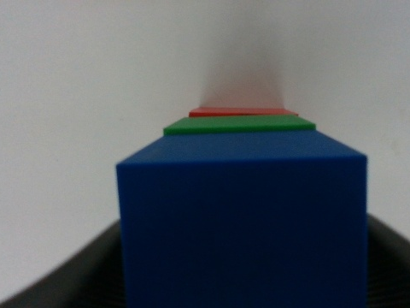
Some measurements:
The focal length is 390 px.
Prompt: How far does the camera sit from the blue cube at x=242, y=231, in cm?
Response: 8.8

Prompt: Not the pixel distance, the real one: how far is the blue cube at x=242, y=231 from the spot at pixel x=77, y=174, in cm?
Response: 15.0

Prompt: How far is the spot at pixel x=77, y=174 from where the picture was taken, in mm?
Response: 216

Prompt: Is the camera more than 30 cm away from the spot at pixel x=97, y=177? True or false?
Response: False

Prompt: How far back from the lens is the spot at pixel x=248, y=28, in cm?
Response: 20.6

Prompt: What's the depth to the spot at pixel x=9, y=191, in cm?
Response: 21.7

